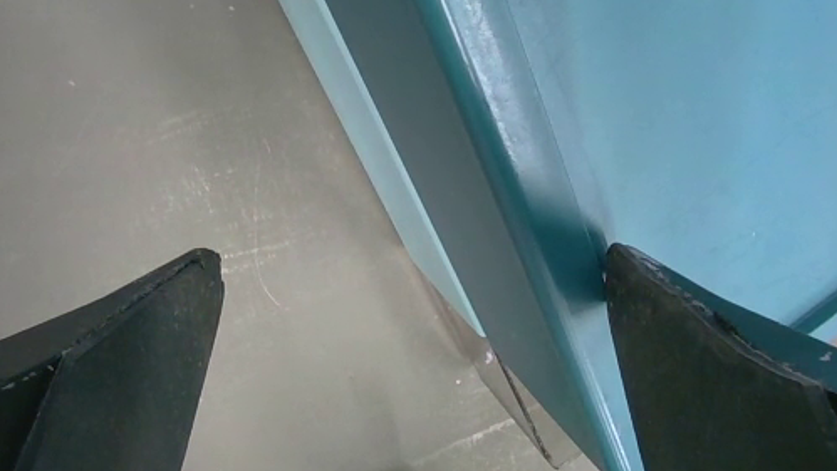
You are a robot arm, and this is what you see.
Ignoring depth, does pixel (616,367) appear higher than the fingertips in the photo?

no

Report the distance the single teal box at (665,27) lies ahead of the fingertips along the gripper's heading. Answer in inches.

1.2

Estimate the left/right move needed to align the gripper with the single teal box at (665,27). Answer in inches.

right by 2.1

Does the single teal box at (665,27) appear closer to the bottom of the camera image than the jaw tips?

no

